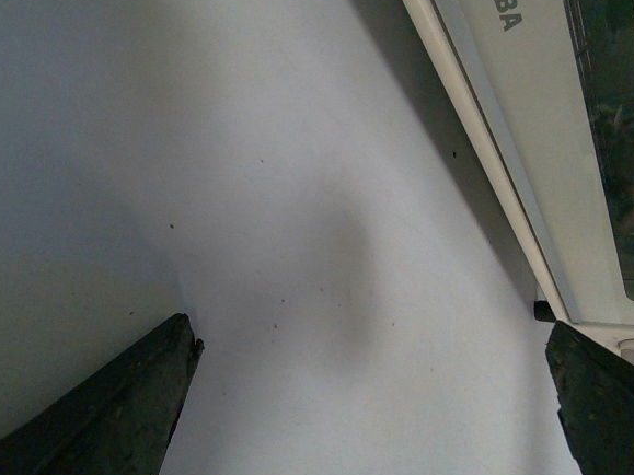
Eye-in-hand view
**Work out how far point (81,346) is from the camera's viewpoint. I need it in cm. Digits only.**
8.2

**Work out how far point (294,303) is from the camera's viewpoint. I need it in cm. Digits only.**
12.8

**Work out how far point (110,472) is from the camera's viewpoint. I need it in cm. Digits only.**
7.0

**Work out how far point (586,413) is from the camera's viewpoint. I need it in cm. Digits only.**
8.3

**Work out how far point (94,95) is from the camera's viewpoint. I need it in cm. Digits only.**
8.7

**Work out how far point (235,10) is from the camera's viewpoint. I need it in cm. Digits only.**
11.8

